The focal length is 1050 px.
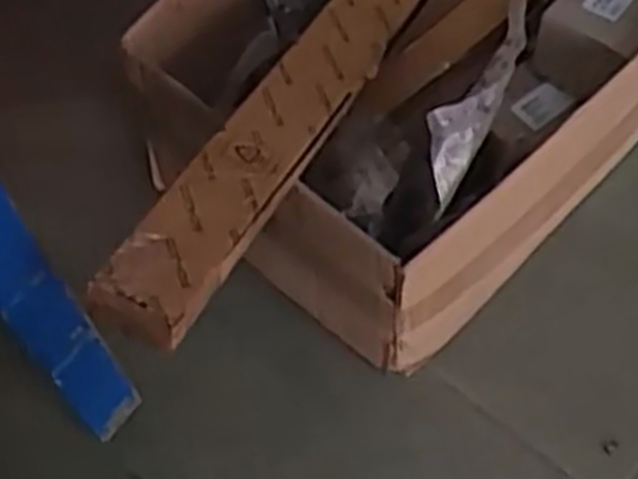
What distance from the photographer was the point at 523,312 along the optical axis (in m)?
0.894

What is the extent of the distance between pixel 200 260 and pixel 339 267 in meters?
0.187

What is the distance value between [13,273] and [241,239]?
0.493ft

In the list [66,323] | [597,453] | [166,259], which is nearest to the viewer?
[166,259]

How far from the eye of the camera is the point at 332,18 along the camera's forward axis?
84.5cm

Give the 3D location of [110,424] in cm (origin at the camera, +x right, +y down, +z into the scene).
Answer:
(-17.4, 15.5, 87.2)

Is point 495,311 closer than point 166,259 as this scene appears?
No

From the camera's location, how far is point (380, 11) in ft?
2.868

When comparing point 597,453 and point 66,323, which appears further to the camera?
point 597,453

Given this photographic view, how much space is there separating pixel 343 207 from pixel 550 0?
0.269 m

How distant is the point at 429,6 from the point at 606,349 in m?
0.330

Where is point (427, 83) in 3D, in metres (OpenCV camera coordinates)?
(0.092, -0.132, 0.893)

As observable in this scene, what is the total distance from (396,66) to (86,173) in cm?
32.9

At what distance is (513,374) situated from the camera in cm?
86.7

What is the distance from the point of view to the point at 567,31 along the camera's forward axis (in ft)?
2.802

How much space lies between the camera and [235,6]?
0.937m

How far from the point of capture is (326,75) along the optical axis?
31.38 inches

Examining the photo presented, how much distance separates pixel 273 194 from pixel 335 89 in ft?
0.376

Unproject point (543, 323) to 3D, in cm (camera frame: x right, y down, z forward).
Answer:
(19.0, 7.1, 88.8)

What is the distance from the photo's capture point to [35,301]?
713 mm

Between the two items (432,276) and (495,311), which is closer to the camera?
(432,276)

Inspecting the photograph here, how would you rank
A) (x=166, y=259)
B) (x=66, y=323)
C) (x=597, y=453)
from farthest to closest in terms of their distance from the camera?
(x=597, y=453) → (x=66, y=323) → (x=166, y=259)

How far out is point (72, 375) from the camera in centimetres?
78.8
